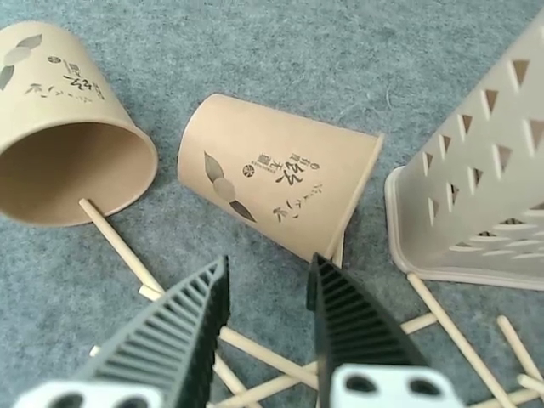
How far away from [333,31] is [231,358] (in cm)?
23.3

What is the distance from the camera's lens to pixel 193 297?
4.12 inches

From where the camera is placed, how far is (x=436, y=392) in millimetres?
72

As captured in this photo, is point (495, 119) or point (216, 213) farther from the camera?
point (216, 213)

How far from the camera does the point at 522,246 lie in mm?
165

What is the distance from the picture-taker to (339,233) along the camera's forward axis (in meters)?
0.157

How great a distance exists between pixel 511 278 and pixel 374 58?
0.170m

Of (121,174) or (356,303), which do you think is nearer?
(356,303)

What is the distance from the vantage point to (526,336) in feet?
0.679

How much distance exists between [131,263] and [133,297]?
0.017 meters

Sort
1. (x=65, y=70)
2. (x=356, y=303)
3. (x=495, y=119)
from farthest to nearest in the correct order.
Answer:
(x=65, y=70) > (x=495, y=119) > (x=356, y=303)

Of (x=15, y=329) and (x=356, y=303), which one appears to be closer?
(x=356, y=303)

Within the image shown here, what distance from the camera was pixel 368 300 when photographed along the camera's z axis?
10.4 cm

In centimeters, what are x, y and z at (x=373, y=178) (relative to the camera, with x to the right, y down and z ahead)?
(6.3, -1.6, 23.6)

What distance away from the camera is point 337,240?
0.159 m

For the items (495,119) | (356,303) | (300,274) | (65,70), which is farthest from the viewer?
(300,274)

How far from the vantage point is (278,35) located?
276mm

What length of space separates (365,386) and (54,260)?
0.178m

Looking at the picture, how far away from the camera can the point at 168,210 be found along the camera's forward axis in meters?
0.213

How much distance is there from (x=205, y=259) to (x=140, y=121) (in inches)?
3.80

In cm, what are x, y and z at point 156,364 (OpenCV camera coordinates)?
(-2.4, 3.4, 8.2)

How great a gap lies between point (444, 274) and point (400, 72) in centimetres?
14.7

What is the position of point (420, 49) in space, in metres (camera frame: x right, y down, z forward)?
(0.110, -0.115, 0.285)
